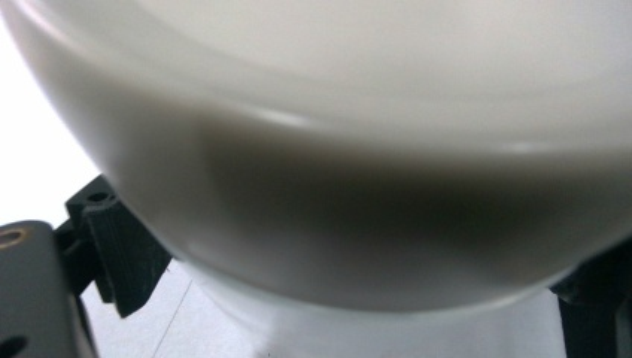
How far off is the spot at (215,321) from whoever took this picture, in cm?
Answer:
About 16.7 cm.
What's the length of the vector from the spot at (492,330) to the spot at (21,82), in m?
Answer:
Around 0.372 m, point to point.
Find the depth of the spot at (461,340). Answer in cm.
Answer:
17.0 cm from the camera.
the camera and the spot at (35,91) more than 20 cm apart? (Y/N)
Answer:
Y.
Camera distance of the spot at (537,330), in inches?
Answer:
The depth is 6.9 in.
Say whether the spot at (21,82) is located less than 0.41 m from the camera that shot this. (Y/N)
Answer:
Y.
